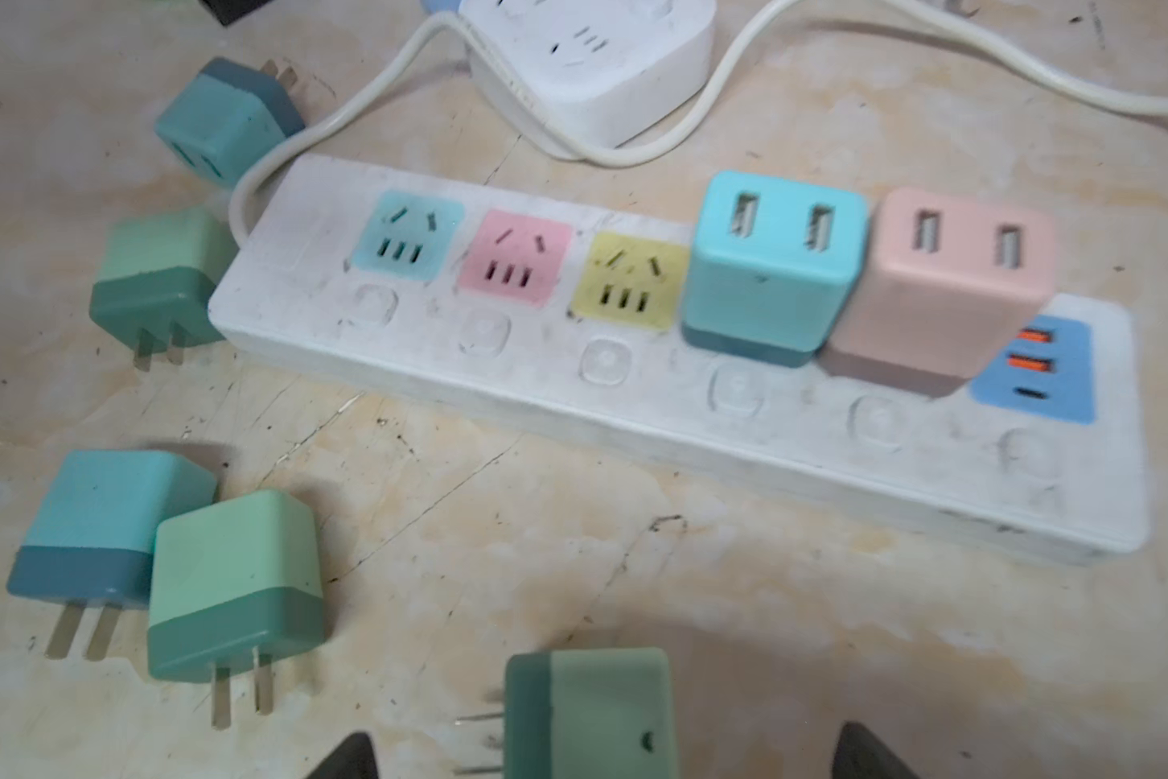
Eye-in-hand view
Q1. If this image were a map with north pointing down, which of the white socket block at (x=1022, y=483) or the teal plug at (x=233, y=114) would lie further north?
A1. The white socket block.

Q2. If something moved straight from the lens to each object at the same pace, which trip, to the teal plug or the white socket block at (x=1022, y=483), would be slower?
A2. The teal plug.

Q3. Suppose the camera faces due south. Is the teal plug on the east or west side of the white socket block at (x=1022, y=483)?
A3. East.

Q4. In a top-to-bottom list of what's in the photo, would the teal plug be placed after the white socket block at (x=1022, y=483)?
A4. No.

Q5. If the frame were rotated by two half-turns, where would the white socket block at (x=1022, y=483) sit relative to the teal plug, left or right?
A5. Right.

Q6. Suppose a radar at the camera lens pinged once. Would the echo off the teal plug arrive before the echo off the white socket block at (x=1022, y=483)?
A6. No.

